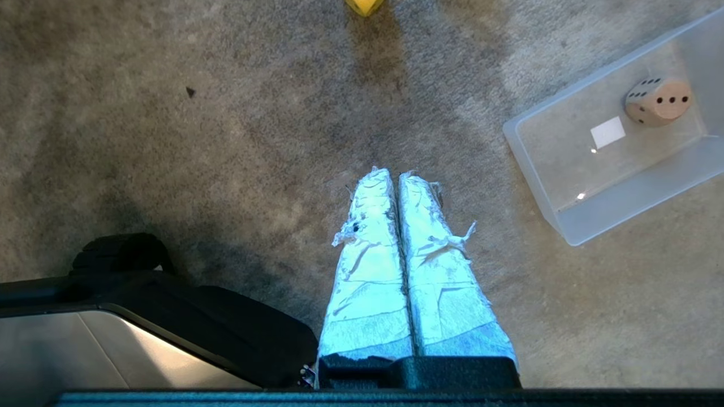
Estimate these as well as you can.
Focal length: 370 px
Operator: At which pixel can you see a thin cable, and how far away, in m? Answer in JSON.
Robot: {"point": null, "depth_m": null}
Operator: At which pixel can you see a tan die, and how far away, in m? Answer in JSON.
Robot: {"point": [658, 100], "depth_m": 0.445}
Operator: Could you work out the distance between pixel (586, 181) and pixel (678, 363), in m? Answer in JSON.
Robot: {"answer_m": 0.353}
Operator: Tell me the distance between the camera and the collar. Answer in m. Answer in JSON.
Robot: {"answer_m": null}
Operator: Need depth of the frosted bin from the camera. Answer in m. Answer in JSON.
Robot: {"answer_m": 0.517}
